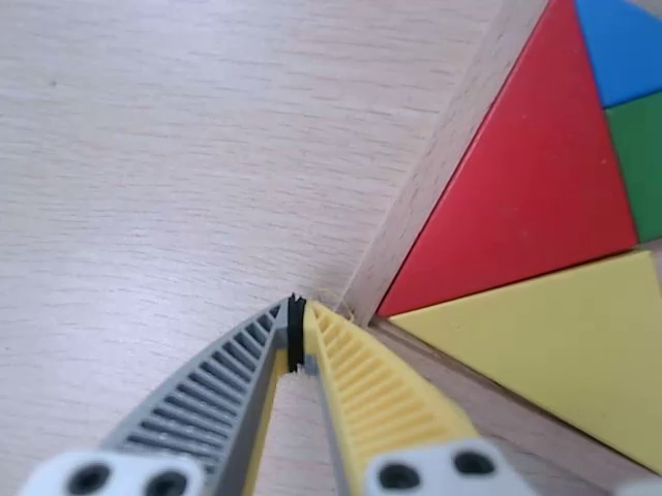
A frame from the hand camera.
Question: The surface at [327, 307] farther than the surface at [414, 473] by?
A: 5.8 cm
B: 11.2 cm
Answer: A: 5.8 cm

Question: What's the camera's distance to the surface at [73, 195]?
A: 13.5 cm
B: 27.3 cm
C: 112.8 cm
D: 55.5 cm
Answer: A: 13.5 cm

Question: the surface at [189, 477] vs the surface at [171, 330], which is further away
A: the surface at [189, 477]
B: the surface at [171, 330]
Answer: B: the surface at [171, 330]

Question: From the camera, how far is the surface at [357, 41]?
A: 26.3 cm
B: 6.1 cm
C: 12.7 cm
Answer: C: 12.7 cm

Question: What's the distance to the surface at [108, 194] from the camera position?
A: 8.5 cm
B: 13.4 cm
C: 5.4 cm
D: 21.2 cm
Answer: B: 13.4 cm

